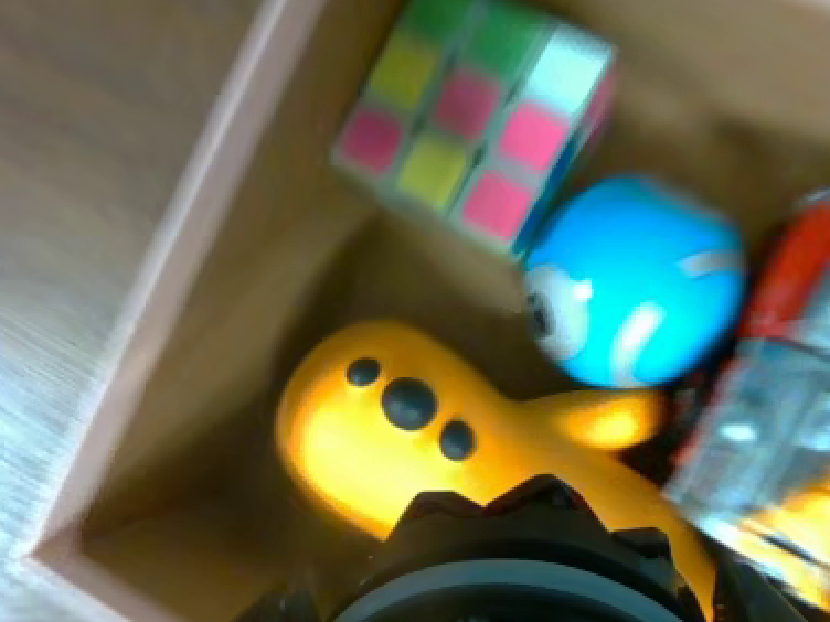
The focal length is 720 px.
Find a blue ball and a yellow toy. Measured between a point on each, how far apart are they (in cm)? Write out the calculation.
Blue ball: at (634, 263), depth: about 17.9 cm
Yellow toy: at (398, 426), depth: about 17.6 cm
Gap across the image: about 7.1 cm
Depth gap = 17.9 - 17.6 = 0.3 cm
Distance = sqrt(gap across the image^2 + depth gap^2) = sqrt(7.1^2 + 0.3^2) = 7.1 cm
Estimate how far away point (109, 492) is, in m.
0.168
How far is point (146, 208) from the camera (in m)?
0.266
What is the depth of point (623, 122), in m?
0.236
